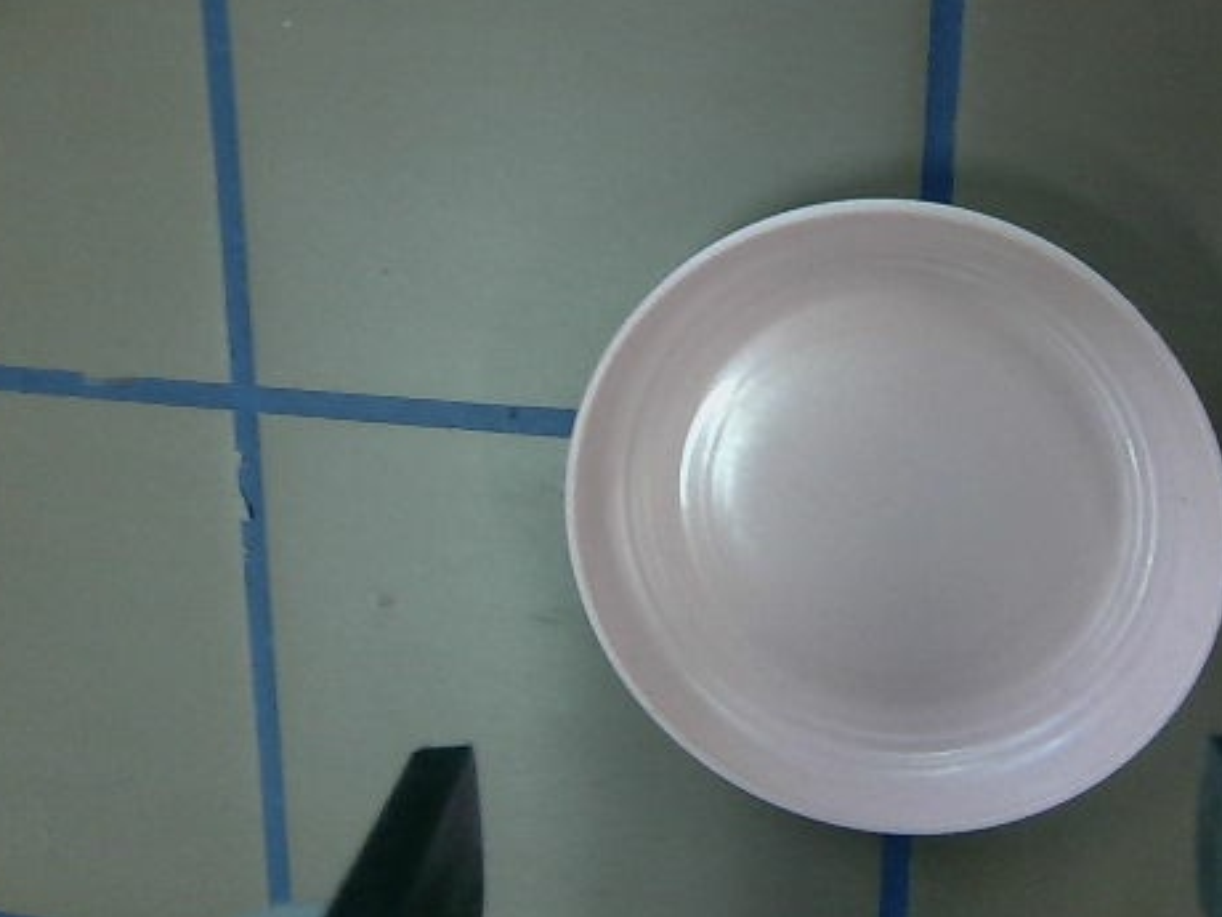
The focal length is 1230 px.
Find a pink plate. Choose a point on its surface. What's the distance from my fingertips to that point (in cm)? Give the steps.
Where the fingertips would meet: at (830, 773), depth ≈ 16.0 cm
Pink plate: at (901, 498), depth ≈ 40.5 cm
Ahead = object depth - fingertip depth = 40.5 - 16.0 = 24.5 cm
Right of the fingertips ≈ 4.2 cm
Down from the fingertips ≈ -0.3 cm
Total distance = √(ahead² + right² + down²) = √(24.5² + 4.2² + (-0.3)²) = 24.9 cm
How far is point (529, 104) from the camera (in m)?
0.41
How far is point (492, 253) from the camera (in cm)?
42.0
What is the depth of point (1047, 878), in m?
0.43
